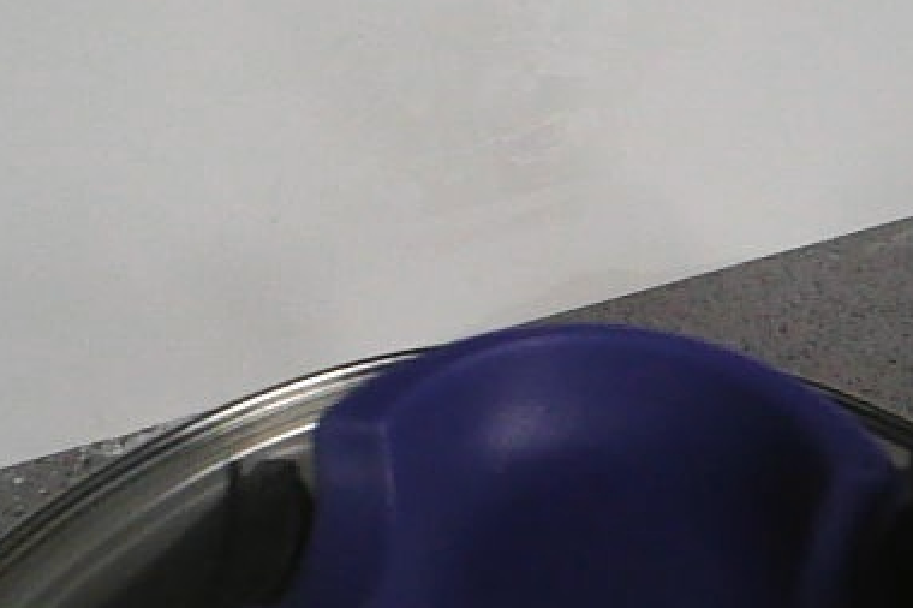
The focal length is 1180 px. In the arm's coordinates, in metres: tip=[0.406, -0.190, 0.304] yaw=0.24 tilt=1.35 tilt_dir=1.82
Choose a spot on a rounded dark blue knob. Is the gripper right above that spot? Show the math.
Rounded dark blue knob: pixel (577, 587)
Spot straight below the gripper: (585, 551)
Offset right in the picture ≈ 0.000 m
Offset up in the picture ≈ -0.005 m
Picture right, in the arm's axes = (cos(yaw), sin(yaw)) = (cos(0.24), sin(0.24)) = (0.971, 0.238)
Picture up, in the arm's axes = (-sin(yaw), cos(yaw)) = (-0.238, 0.971)
Move = offset right × picture right + offset up × picture up = 0.000 × (0.971, 0.238) + (-0.005) × (-0.238, 0.971) = (0.001, -0.005) m
Target = tip + move = (0.406, -0.190) + (0.001, -0.005) = (0.407, -0.195) m
Length of the move = √(0.001² + (-0.005)²) = 0.005 m
Lined up (within 0.02 m)? 0.005 < 0.02, so yes
